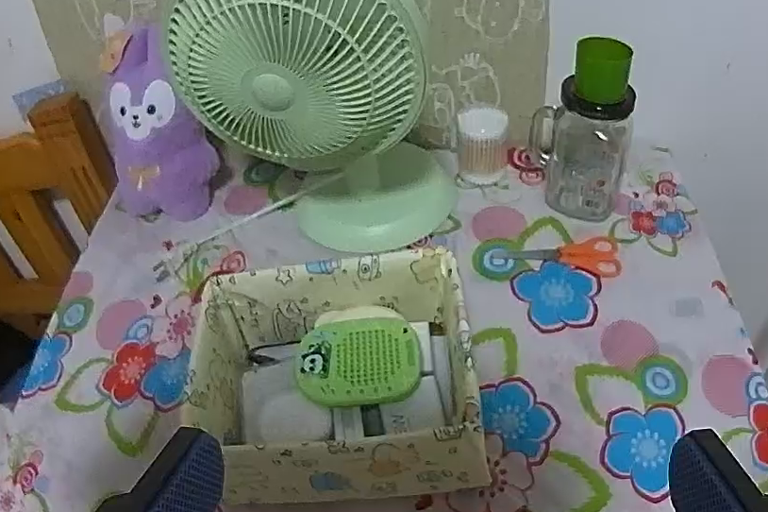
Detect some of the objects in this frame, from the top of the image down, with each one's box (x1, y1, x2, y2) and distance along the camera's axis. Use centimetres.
- purple plush toy: [109, 21, 220, 221]; 57.4 cm
- green plastic cup: [575, 36, 633, 105]; 47.4 cm
- glass jar mug: [528, 76, 636, 221]; 53.2 cm
- cotton swab container: [456, 106, 509, 184]; 59.6 cm
- orange scissors: [506, 235, 622, 278]; 56.5 cm
- cream storage box: [183, 247, 489, 503]; 45.4 cm

